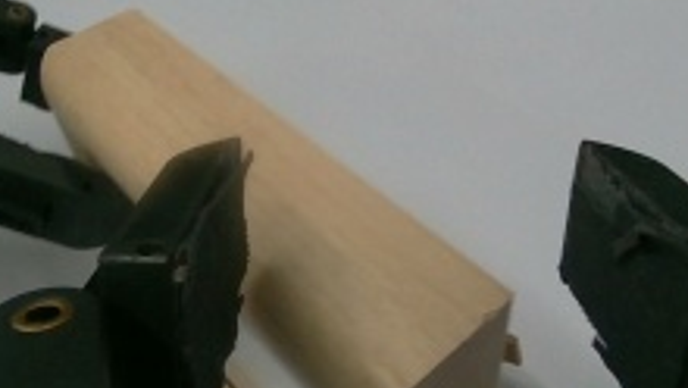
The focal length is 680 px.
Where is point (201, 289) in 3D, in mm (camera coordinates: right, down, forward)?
(-16, 11, 77)

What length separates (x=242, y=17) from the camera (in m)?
0.385

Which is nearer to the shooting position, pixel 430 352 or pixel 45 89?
pixel 430 352

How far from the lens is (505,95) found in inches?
12.55

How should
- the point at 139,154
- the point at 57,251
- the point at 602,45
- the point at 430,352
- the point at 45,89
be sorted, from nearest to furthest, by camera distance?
the point at 430,352
the point at 139,154
the point at 45,89
the point at 57,251
the point at 602,45

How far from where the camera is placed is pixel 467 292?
0.391ft

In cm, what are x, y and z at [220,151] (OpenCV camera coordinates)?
(-1.7, -0.6, 9.3)

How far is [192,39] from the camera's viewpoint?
1.228 ft

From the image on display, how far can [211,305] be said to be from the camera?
0.081 m

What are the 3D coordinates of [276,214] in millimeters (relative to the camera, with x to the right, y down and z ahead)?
(-13, 4, 132)

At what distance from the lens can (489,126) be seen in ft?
1.001

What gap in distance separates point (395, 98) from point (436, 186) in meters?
0.061

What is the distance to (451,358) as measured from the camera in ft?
0.373

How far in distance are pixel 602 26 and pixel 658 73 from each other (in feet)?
0.148

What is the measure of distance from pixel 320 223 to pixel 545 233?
156 mm

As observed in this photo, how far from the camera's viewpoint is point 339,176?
0.138m

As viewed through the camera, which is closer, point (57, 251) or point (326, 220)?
point (326, 220)

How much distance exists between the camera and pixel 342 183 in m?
0.137

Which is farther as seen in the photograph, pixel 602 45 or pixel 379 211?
pixel 602 45

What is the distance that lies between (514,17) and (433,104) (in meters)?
0.085

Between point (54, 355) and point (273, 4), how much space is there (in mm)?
354

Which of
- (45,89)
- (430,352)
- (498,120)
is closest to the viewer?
(430,352)

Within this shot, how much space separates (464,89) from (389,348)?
0.231 metres
